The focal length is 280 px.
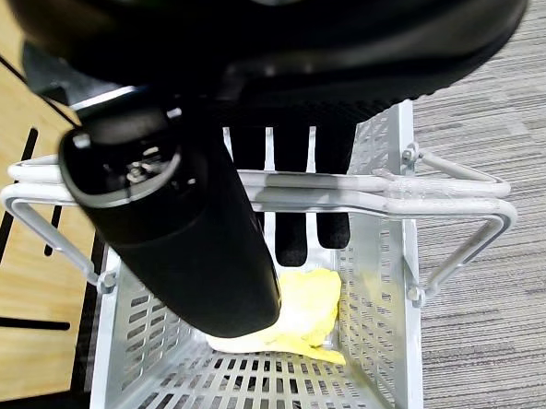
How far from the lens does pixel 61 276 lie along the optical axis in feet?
1.820

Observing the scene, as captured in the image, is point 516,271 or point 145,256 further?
point 516,271

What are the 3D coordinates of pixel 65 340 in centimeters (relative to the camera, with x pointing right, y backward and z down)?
(-40.9, -53.2, 26.8)

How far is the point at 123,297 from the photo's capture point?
24.6cm

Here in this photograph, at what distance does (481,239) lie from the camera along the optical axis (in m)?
0.141

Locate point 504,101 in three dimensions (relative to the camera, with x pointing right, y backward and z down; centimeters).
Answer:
(62.6, -75.9, -27.7)

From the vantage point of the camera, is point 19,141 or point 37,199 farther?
point 19,141

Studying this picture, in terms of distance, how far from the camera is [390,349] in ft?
0.776

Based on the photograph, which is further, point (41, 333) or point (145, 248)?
point (41, 333)

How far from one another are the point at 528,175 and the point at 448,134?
0.655 feet

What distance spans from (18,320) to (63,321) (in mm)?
91

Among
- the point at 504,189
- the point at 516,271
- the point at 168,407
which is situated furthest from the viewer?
the point at 516,271

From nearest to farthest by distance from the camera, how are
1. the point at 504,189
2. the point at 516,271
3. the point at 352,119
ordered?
the point at 352,119 → the point at 504,189 → the point at 516,271

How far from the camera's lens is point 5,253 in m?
0.457

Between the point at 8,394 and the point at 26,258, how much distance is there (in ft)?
0.719

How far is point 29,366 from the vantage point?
453mm

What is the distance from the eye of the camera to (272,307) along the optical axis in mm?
98

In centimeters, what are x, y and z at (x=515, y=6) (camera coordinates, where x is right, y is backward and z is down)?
(3.9, -4.5, -3.2)

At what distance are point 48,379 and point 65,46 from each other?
0.665m

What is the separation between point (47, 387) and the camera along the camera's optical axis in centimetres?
47.6

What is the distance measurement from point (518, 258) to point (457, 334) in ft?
0.701

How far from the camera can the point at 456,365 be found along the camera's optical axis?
1.687 ft

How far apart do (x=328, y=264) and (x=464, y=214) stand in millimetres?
305
